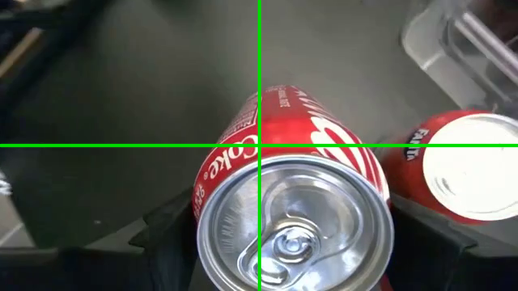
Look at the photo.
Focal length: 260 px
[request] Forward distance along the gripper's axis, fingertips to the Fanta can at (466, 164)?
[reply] 2.9 centimeters or so.
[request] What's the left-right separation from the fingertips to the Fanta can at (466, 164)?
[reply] Best guess: 9.7 centimeters right.
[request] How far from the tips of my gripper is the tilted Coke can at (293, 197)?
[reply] Distance is 3.9 centimeters.
